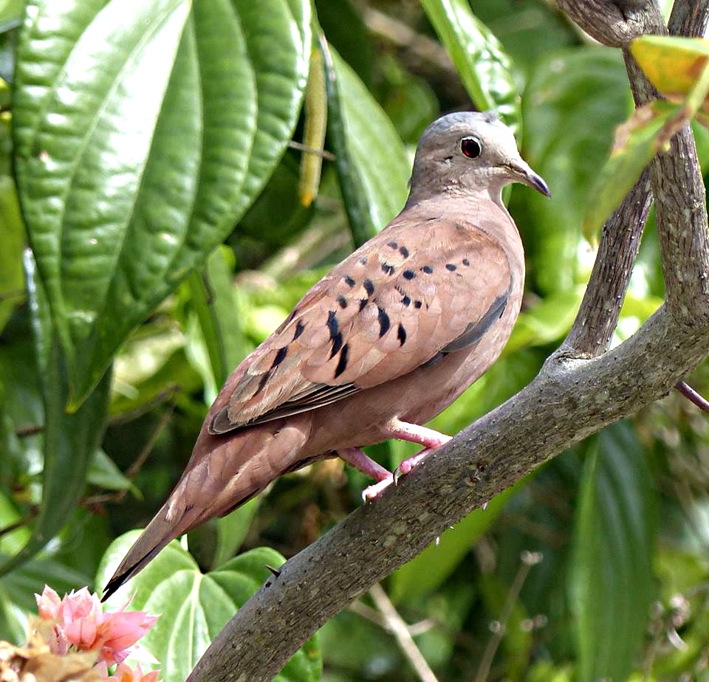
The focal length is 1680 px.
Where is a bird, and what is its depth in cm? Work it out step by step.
Pixel: (370, 336)
Edges: (104, 598), (529, 167)
Apparent span = √((529 − 104)² + (598 − 167)²) = 605 px
Real span ≈ 16.3 cm
Depth = focal length × real span / apparent span = 1680 × 16.3 / 605 = 45.3 cm
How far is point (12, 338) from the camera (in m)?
0.660
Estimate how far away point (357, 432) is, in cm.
44.7
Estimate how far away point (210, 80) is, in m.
0.458
